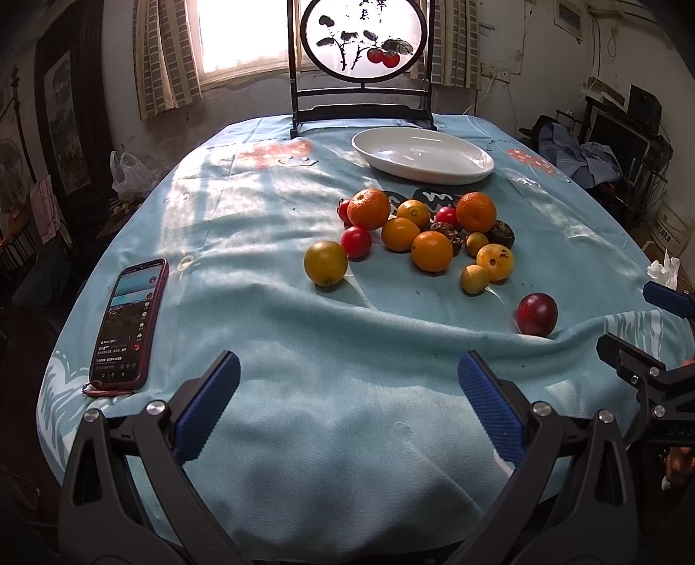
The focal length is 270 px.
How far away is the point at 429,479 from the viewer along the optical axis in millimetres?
109

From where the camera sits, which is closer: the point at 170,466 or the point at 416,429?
the point at 170,466

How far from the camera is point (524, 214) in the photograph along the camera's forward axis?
325mm

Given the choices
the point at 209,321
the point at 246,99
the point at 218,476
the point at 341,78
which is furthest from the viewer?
the point at 246,99

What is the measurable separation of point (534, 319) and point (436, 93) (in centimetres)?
128.5

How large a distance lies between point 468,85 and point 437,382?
4.156ft

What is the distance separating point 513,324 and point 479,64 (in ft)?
4.11

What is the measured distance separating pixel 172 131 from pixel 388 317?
1487mm

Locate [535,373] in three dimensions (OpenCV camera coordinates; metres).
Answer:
(0.146, 0.076, 0.160)

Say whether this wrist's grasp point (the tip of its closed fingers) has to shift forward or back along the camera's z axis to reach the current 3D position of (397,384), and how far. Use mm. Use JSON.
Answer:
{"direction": "forward", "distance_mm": 37}

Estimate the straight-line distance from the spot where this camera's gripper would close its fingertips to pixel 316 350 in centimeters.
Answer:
6.8

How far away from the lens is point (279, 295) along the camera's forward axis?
0.705 ft

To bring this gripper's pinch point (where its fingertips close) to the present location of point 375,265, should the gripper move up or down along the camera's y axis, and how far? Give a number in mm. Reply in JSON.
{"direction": "up", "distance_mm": 45}

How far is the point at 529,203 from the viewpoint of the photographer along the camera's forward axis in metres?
0.35

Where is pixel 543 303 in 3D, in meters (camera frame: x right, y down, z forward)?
(0.161, 0.023, 0.175)

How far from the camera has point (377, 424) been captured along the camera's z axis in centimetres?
14.0

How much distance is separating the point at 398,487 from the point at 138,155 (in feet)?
5.67

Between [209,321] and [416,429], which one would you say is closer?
[416,429]

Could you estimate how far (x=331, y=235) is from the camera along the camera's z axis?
28.8 centimetres

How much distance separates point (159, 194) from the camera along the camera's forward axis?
0.37m

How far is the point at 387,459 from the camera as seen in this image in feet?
0.40

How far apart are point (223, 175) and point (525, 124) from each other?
1.59 m

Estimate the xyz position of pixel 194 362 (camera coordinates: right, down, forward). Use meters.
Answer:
(-0.123, 0.070, 0.181)

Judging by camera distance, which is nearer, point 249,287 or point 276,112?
point 249,287

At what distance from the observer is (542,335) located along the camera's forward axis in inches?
6.79

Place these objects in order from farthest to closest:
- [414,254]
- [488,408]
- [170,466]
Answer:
[414,254], [488,408], [170,466]

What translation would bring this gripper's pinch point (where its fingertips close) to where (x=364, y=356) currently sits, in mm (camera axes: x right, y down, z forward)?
(12, 23, 55)
